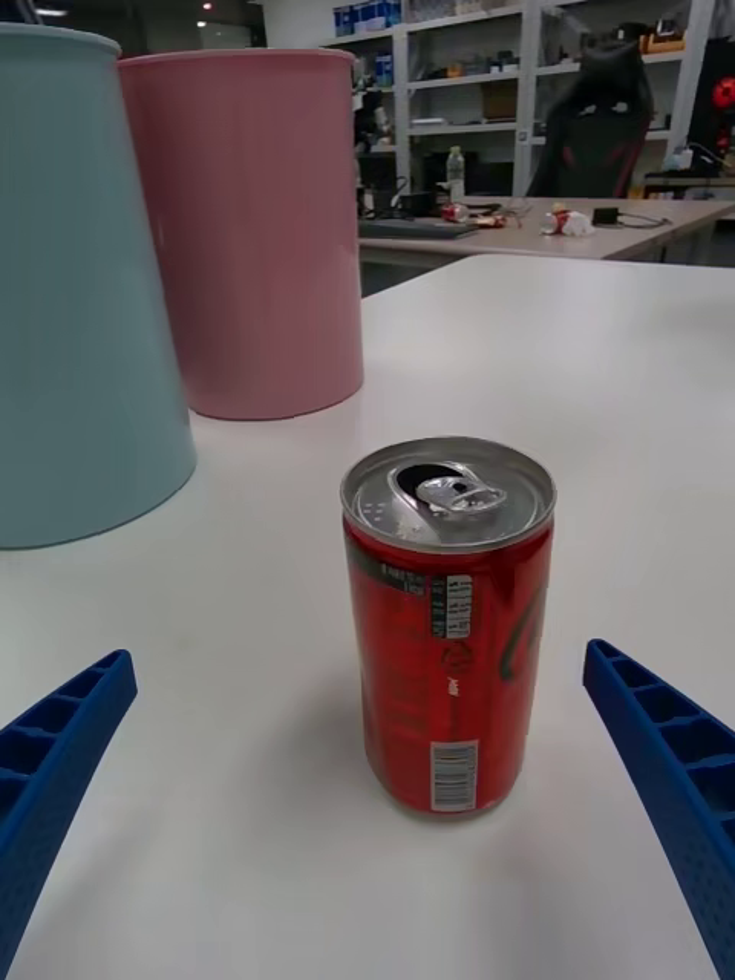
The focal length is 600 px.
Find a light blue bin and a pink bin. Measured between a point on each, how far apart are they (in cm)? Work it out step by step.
Light blue bin: at (92, 409), depth ≈ 29.6 cm
Pink bin: at (248, 189), depth ≈ 35.6 cm
Offset across the image ≈ 15.5 cm
Depth offset = 35.6 − 29.6 = 6.0 cm
Total distance = √(offset across the image² + depth offset²) = √(15.5² + 6.0²) = 16.6 cm
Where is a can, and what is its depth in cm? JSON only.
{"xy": [450, 567], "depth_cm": 12.9}
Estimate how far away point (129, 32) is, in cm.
639.3
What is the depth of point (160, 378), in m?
0.330
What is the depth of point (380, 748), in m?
0.173
